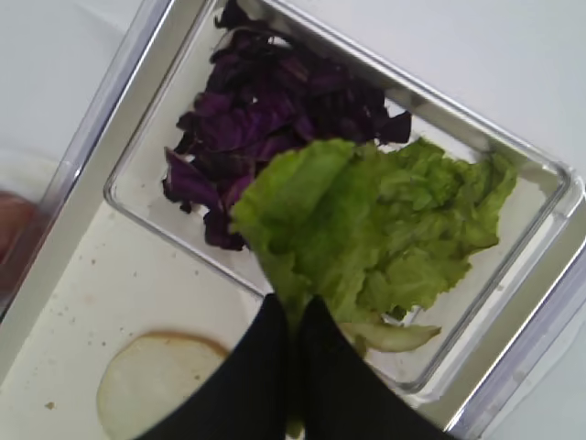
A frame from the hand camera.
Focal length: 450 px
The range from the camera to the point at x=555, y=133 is 9.9 in.
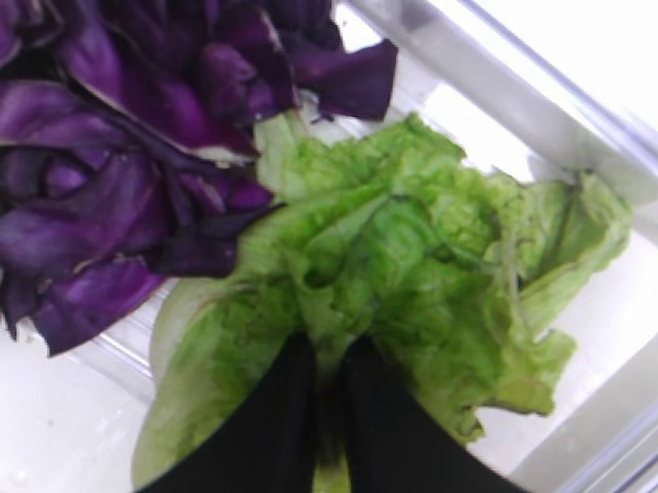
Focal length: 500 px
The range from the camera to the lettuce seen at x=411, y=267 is 4.3 in.
